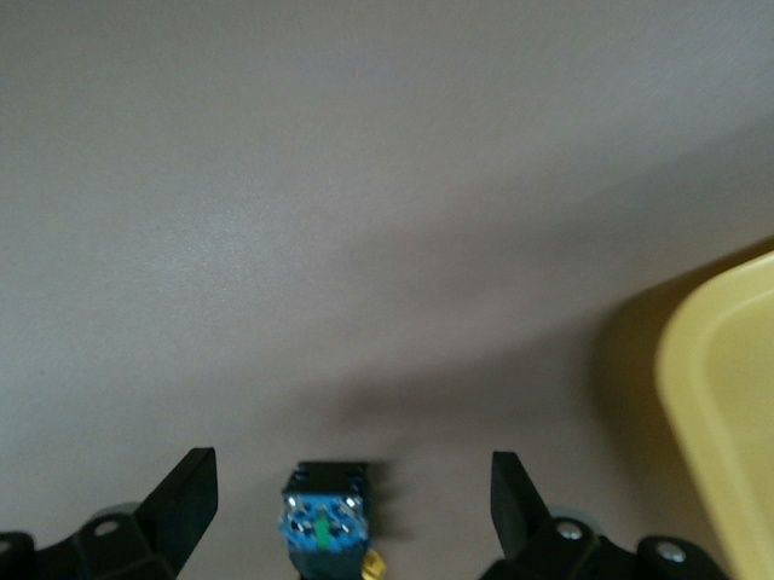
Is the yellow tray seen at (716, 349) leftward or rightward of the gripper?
right
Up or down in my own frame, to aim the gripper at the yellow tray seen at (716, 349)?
up
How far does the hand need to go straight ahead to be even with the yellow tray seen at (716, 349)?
approx. 3.0 centimeters
